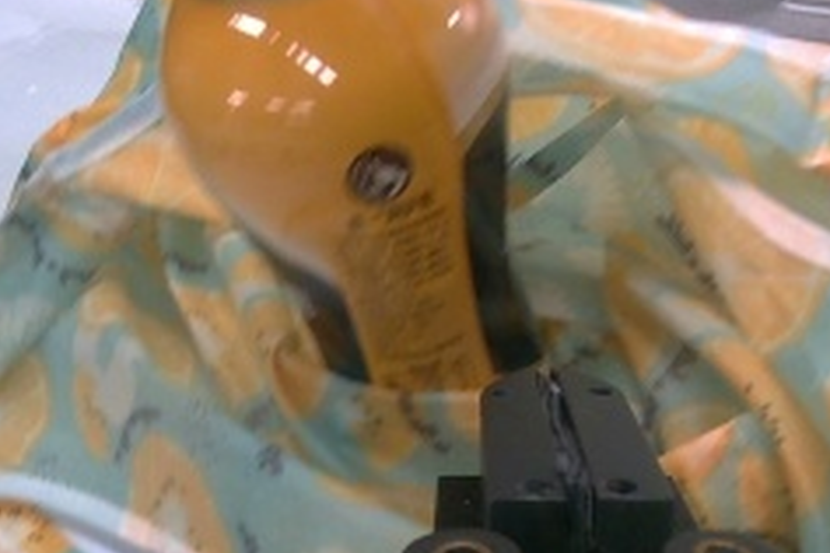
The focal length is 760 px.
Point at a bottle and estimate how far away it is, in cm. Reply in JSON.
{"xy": [337, 99], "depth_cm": 11.3}
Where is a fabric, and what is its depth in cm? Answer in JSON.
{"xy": [113, 400], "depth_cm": 20.9}
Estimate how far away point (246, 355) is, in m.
0.218
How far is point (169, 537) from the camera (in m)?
0.200
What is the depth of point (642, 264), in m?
0.200
